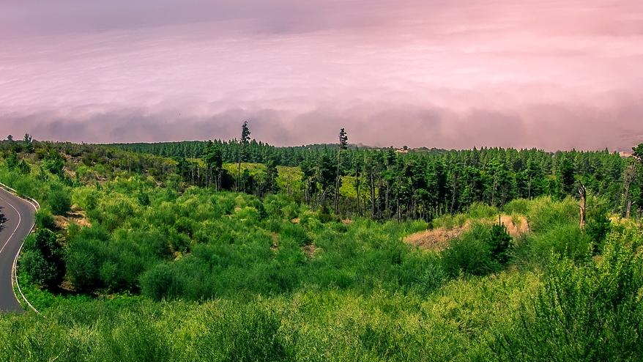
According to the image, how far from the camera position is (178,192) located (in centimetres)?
6364

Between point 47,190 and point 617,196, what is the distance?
84.9 metres

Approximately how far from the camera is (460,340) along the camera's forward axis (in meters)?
16.1

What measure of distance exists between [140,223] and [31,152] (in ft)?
130

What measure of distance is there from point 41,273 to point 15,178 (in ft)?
82.1

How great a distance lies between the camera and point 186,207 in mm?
51022

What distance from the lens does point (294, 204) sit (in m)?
69.0

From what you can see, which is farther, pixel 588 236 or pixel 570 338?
pixel 588 236

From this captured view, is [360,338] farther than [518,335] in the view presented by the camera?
Yes

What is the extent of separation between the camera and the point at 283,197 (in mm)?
76675

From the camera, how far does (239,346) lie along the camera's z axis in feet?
36.6

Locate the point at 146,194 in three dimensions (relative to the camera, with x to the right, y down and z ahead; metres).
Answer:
(-19.62, 1.57, 53.32)

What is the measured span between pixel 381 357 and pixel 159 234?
3175cm

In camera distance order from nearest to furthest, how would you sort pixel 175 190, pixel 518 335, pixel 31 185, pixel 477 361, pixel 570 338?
pixel 570 338, pixel 518 335, pixel 477 361, pixel 31 185, pixel 175 190

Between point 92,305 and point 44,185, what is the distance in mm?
27352

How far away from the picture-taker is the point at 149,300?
99.5 feet

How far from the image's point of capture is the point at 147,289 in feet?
106

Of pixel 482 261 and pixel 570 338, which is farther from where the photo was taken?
pixel 482 261

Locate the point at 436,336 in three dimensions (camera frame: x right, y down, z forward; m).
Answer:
(2.96, 4.53, 16.03)

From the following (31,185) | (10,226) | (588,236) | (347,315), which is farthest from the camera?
(31,185)

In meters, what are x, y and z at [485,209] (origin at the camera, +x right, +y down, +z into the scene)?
(12.40, 2.47, 47.37)

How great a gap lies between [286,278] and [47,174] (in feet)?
118

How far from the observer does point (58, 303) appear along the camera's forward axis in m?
27.1
